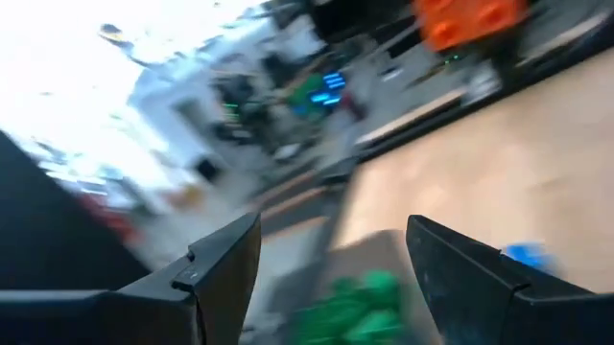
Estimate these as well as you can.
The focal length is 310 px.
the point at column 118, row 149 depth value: 3.85 meters
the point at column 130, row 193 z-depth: 3.93 meters
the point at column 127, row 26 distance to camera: 3.77 meters
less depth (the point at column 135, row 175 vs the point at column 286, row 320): The point at column 286, row 320
